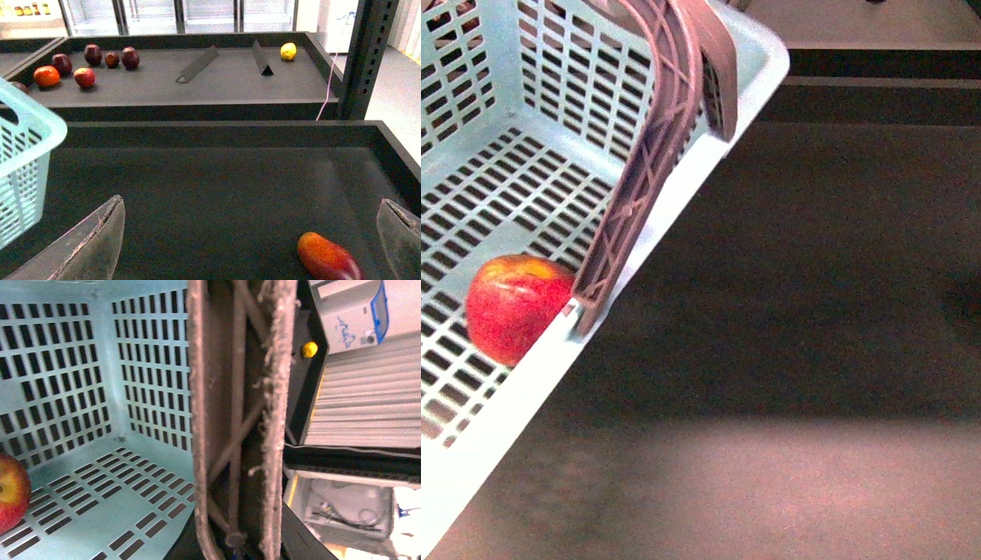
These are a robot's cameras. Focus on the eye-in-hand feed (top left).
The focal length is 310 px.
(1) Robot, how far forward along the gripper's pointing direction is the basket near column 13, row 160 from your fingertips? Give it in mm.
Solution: 209 mm
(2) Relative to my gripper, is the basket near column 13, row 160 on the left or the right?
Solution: left
